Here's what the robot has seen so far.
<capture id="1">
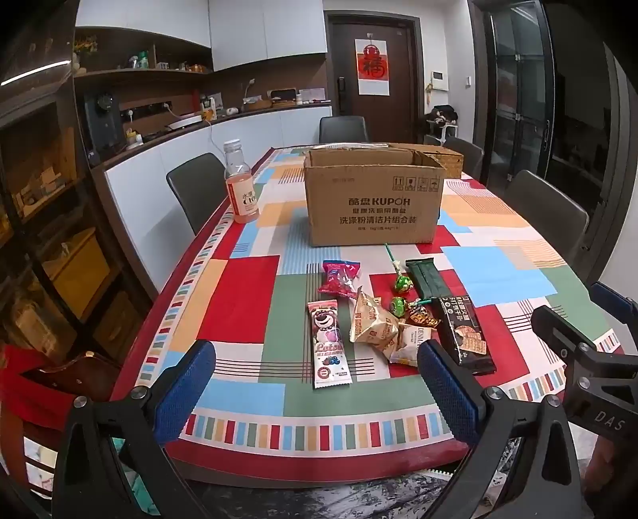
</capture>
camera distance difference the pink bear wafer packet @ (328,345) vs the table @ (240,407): 4.7 cm
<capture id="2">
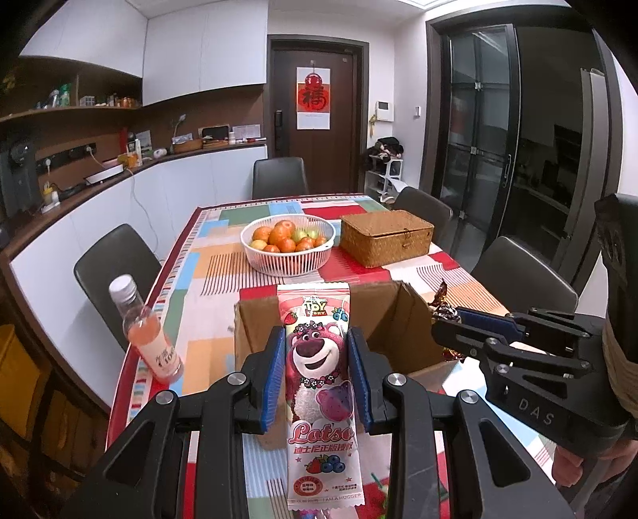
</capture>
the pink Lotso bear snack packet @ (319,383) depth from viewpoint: 10.8 cm
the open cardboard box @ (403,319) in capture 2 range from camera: 34.6 cm
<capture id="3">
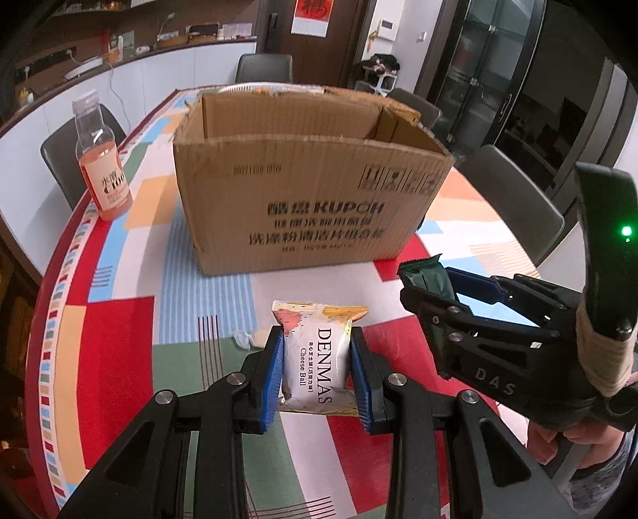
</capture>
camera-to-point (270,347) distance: 10.1 cm
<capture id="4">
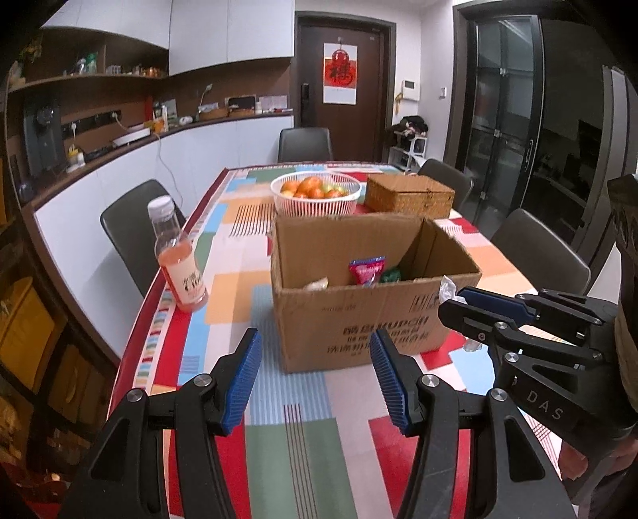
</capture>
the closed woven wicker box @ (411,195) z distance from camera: 60.6 cm
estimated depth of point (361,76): 185.5 cm
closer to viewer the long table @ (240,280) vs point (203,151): The long table @ (240,280)
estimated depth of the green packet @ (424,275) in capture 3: 17.0 cm
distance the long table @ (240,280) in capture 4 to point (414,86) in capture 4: 253.8 cm
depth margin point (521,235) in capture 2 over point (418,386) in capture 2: 116.2 cm
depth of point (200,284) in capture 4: 38.5 cm
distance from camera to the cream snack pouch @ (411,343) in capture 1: 24.6 cm
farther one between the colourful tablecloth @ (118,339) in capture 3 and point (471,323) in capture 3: The colourful tablecloth @ (118,339) in capture 3
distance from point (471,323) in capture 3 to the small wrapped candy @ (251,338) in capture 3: 17.3 cm
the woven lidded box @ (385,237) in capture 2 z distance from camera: 60.8 cm
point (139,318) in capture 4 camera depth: 36.1 cm
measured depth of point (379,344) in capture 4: 10.8 cm
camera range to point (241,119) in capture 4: 161.1 cm
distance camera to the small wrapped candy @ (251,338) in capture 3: 20.7 cm
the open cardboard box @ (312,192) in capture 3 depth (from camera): 18.4 cm
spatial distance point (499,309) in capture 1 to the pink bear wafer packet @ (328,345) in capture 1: 26.6 cm
